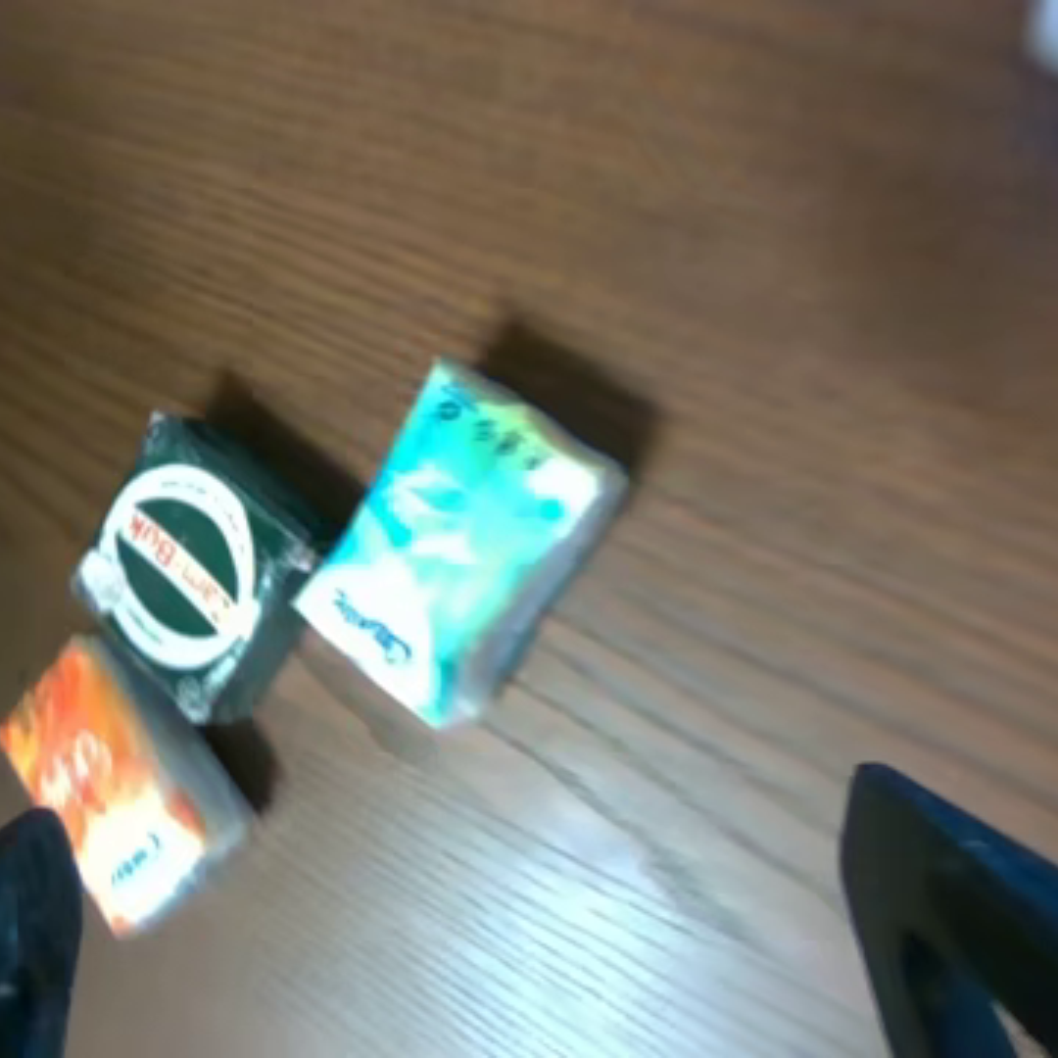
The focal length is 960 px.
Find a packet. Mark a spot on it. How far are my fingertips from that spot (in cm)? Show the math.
Where the fingertips would meet: at (430, 874), depth: about 9.5 cm
Packet: at (489, 504), depth: about 21.3 cm
Forward = object depth - fingertip depth = 21.3 - 9.5 = 11.8 cm
Right of the fingertips: about 1.3 cm
Down from the fingertips: about -3.9 cm
Distance = sqrt(forward^2 + right^2 + down^2) = sqrt(11.8^2 + 1.3^2 + (-3.9)^2) = 12.5 cm
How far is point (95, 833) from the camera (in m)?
0.267
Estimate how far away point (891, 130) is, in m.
0.205
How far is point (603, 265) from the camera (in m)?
0.234
